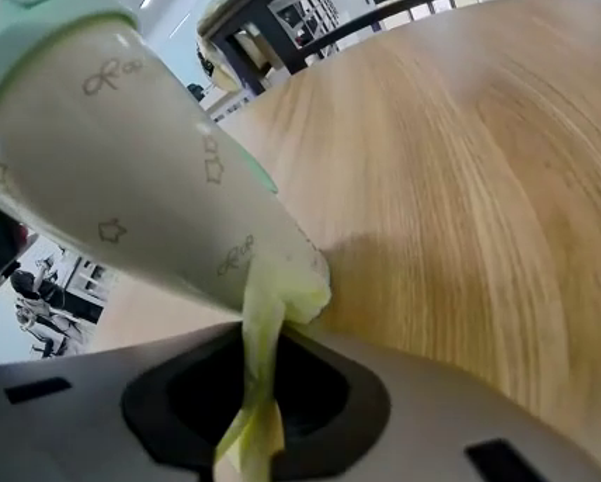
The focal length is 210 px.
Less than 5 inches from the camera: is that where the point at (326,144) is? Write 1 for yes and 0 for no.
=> 0
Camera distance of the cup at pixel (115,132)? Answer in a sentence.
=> From the look of it, the cup at pixel (115,132) is 1.7 inches from the camera.
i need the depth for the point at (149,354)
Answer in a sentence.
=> From the look of it, the point at (149,354) is 2.3 inches from the camera.
